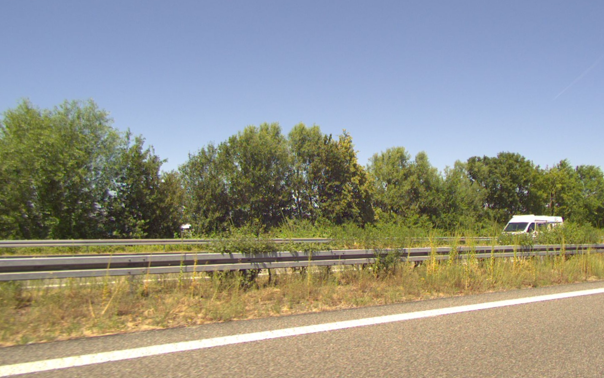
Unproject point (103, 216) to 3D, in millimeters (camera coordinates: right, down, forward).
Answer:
(-12342, 1692, 26136)

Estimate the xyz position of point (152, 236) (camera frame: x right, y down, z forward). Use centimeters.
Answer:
(-868, 267, 2423)

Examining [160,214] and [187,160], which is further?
[187,160]

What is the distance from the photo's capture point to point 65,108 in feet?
84.8

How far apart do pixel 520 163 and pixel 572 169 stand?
55.7 ft

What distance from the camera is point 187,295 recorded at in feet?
22.6

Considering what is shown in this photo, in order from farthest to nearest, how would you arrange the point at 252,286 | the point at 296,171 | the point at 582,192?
the point at 582,192 → the point at 296,171 → the point at 252,286

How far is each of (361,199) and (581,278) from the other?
94.1 feet

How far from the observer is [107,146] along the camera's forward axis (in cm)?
2583

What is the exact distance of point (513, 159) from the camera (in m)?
49.1

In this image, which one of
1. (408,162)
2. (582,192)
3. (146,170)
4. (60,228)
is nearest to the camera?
(60,228)

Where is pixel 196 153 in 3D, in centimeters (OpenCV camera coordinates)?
(-788, -249, 3167)

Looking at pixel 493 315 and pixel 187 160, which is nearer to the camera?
pixel 493 315

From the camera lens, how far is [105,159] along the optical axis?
2683 centimetres

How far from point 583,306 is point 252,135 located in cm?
3151

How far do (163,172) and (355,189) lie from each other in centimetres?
1627

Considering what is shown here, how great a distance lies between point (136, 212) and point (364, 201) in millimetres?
20701

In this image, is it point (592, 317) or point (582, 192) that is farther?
point (582, 192)

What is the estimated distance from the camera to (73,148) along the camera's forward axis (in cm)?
2458

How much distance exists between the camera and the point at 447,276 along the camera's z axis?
28.3 feet

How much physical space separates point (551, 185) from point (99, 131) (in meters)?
54.9

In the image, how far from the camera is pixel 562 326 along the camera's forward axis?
5651 mm

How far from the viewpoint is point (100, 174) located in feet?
84.2
